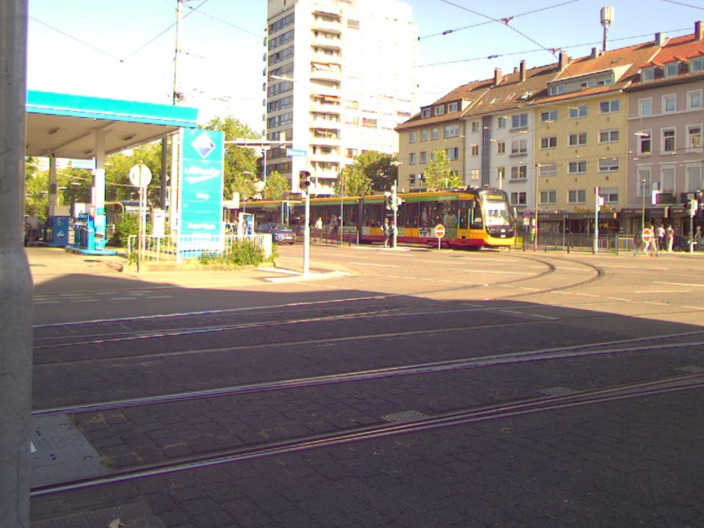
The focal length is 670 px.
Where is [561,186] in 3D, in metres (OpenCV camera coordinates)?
(21.44, -7.79, 71.18)

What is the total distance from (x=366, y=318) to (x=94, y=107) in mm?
16015

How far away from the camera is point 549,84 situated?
72.7 m

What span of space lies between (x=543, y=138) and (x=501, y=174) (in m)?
6.76

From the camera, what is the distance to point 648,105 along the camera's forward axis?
6324 cm

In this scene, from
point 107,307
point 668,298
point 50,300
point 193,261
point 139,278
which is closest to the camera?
point 107,307

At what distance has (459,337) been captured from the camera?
26.1 feet

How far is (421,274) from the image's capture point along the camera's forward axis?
691 inches

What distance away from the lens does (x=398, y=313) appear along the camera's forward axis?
997 cm

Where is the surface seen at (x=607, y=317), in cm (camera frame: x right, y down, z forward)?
(364, 72, 1008)

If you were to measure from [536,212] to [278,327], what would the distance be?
2709 inches

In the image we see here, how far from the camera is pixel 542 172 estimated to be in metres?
73.0

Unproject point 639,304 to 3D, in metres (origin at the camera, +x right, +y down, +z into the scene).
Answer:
(4.72, 0.62, 11.64)

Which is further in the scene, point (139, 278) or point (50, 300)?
point (139, 278)

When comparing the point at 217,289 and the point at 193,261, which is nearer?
the point at 217,289

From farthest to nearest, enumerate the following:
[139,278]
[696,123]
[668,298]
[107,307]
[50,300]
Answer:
[696,123] > [139,278] > [668,298] > [50,300] > [107,307]

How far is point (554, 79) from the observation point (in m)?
71.9

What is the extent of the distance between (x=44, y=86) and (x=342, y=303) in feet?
49.0

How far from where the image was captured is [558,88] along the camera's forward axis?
70.9 m

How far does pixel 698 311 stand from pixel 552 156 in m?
63.7

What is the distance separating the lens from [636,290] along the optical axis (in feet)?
46.9

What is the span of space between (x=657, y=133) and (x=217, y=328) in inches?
2486

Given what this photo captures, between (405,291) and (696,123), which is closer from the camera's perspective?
(405,291)
